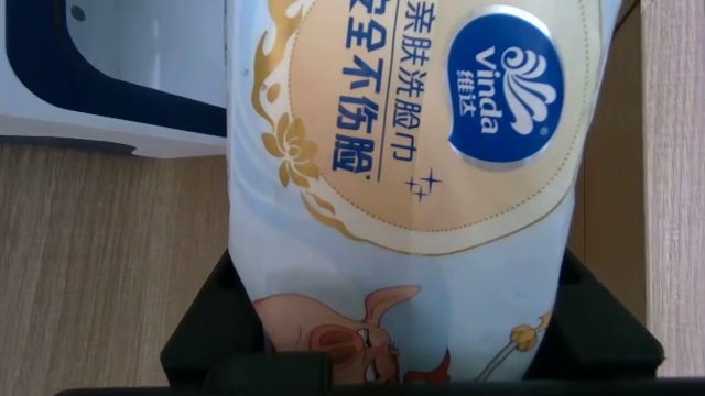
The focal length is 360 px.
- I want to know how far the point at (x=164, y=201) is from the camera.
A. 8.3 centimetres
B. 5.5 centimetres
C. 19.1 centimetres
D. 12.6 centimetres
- C
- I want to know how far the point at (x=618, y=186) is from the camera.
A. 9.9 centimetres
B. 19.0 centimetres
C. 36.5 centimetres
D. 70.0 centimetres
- B
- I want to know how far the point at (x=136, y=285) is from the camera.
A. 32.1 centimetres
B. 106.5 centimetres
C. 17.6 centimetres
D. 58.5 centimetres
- C
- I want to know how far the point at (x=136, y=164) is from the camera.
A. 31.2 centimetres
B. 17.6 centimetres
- B
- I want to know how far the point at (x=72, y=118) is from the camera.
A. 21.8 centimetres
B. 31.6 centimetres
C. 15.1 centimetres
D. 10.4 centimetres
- D
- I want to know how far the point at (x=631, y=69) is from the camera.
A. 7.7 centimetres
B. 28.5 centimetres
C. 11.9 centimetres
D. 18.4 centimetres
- D
